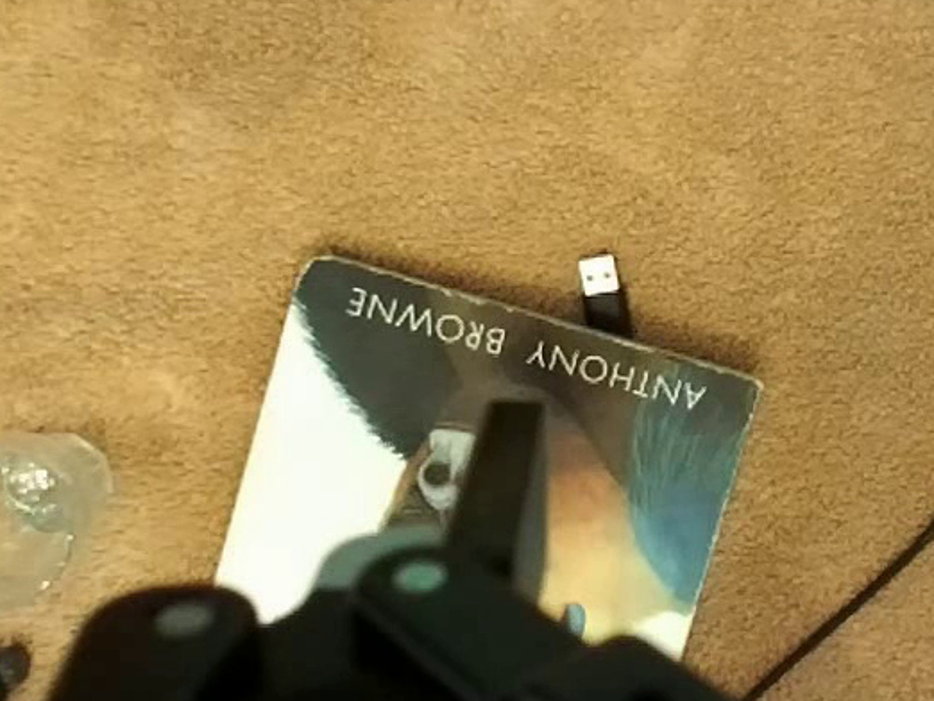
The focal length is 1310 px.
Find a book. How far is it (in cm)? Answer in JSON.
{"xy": [399, 351], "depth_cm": 44.1}
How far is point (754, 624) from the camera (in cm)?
47.4
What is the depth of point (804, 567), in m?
0.47
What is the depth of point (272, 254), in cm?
44.6
